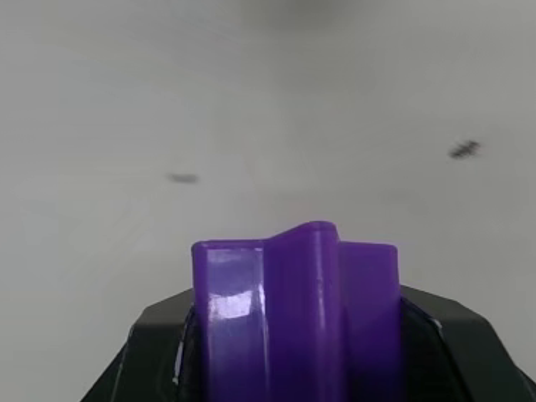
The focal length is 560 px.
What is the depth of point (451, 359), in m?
0.067
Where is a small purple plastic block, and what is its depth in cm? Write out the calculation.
Location: (300, 304)
Edges: (202, 338), (398, 322)
Apparent span = √((398 − 202)² + (338 − 322)²) = 197 px
True span ≈ 2.9 cm
Distance = focal length × true span ÷ apparent span = 560 × 2.9 ÷ 197 = 8.2 cm
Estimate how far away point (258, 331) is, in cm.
8.2
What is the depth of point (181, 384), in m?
0.068
